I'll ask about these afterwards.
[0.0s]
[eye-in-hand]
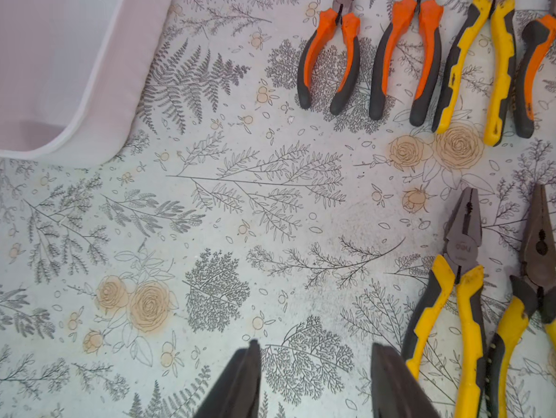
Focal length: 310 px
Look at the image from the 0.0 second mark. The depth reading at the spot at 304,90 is 10.8 in.
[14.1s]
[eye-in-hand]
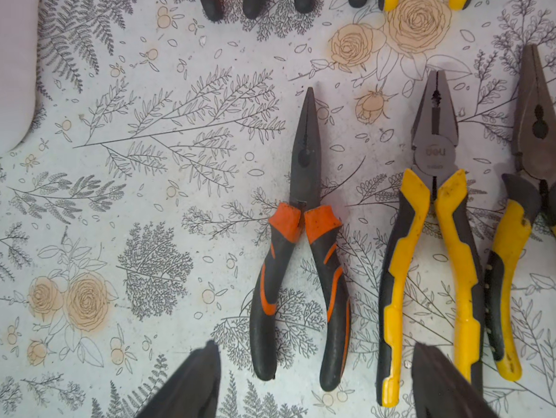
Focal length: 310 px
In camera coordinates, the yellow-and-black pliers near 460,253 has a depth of 6.2 in.
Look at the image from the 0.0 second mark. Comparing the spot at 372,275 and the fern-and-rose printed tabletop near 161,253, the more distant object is the fern-and-rose printed tabletop near 161,253.
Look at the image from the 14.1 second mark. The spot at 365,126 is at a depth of 7.4 in.
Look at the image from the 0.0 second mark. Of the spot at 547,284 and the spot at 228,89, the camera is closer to the spot at 547,284.
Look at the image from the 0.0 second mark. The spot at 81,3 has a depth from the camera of 15.5 in.
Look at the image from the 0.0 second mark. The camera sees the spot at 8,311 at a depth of 13.0 in.
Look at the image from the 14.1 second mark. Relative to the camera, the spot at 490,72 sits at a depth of 6.5 in.
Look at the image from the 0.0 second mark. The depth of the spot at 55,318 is 12.4 in.
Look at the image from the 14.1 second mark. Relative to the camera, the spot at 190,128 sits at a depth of 9.0 in.
